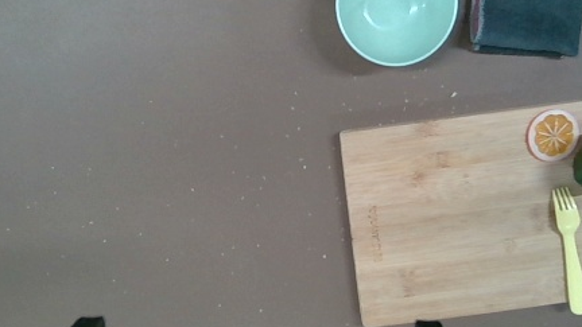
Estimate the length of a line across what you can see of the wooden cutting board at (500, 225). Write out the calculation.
Physical size ~ 23.5 cm
Edges: (486, 114), (512, 309)
Size in the image = sqrt((512 - 486)**2 + (309 - 114)**2) = 197 px
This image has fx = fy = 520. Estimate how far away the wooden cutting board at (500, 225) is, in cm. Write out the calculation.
Depth = focal length * physical size / size in the image = 520 * 23.5 / 197 = 62.0 cm
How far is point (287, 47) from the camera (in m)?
0.571
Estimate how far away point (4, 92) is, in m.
0.582
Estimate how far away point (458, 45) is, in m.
0.569
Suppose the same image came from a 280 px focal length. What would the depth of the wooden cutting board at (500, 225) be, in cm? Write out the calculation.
Depth = focal length * physical size / size in the image = 280 * 23.5 / 197 = 33.4 cm
